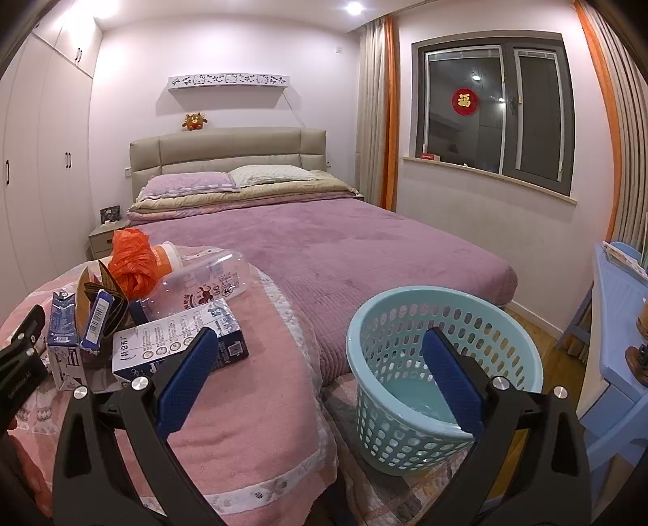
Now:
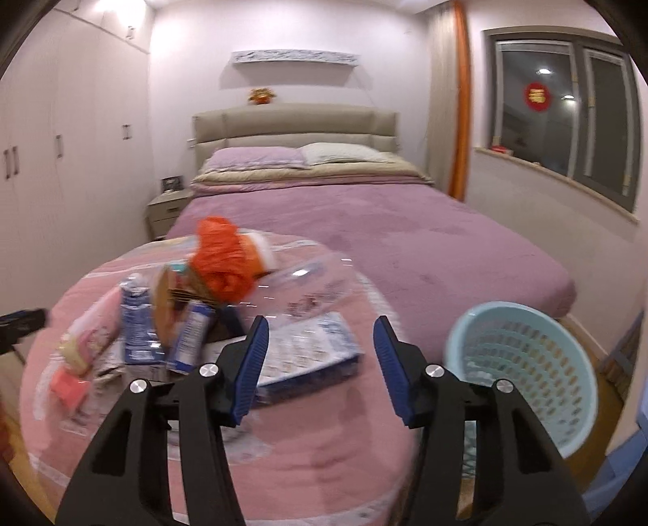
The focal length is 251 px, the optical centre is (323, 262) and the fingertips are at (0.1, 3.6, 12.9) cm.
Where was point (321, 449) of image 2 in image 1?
[211, 426]
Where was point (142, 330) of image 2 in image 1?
[66, 323]
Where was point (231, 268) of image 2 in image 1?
[139, 268]
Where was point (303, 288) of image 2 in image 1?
[199, 282]
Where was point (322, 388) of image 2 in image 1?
[214, 370]
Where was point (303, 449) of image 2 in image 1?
[193, 426]
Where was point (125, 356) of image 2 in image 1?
[50, 340]
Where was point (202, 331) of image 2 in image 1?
[105, 314]
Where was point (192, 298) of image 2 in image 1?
[101, 288]
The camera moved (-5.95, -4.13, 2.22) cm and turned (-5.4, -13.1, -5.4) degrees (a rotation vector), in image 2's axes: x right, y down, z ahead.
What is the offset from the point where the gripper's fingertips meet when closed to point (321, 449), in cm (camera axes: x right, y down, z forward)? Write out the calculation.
Match in image 1: (211, 426)
Lens distortion: too large to triangulate
Depth by eye: about 15.6 cm
Right of the camera: about -0.1 cm
Down from the camera: about 14.7 cm
From the fingertips = (right, down, depth) - fingertips = (-0.1, 14.7, 15.6) - (0.1, 3.6, 12.9) = (-0.2, 11.1, 2.7) cm
Between the fingers? no
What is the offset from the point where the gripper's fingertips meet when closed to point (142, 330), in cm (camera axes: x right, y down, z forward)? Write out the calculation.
Match in image 1: (66, 323)
Lens distortion: noticeable, but triangulation still works here
Corrected for the turn = (66, 323) rotated by (5.4, 13.1, 5.4) degrees = (162, 273)
Parallax in y = 273 - 330 = -57 px
Pixels from centre = 273 - 262 = 11 px
Depth = (focal length * move down - pixels from centre * move ahead) / parallax = (251 * (-4.13) - 11 * 2.22) / (-57) = (-1036.63 - 24.42) / (-57) = -1061.05 / (-57) = 18.6 cm
Right of the camera: about -17.3 cm
Down from the camera: about 6.5 cm
From the fingertips = (right, down, depth) - fingertips = (-17.3, 6.5, 18.6) - (0.1, 3.6, 12.9) = (-17.4, 2.9, 5.7) cm
Between the fingers? no
